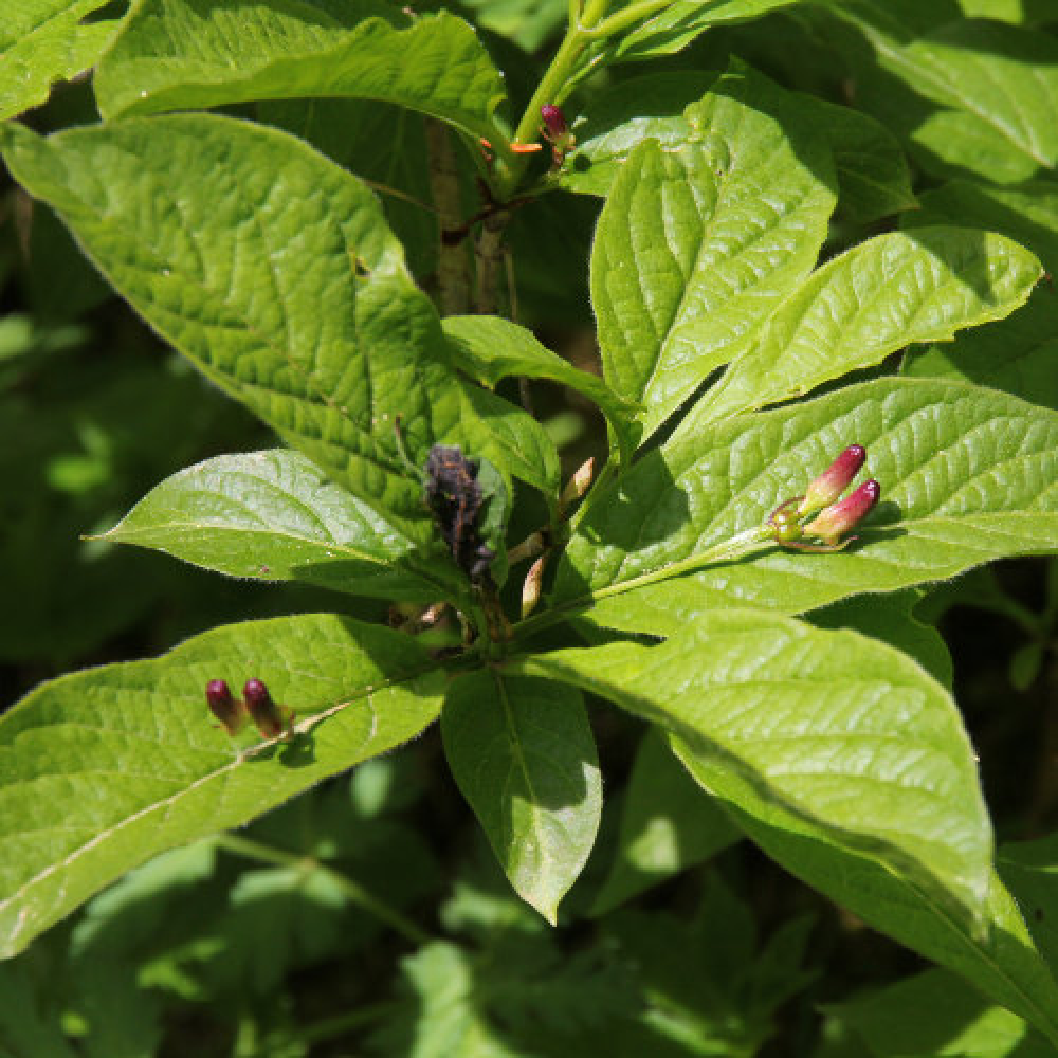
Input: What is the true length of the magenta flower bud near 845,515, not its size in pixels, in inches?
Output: around 0.5 inches
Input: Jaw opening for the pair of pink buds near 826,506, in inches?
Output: around 0.4 inches
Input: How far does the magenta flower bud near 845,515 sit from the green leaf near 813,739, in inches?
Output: around 1.8 inches
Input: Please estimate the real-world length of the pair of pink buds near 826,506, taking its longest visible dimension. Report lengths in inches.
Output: around 0.7 inches
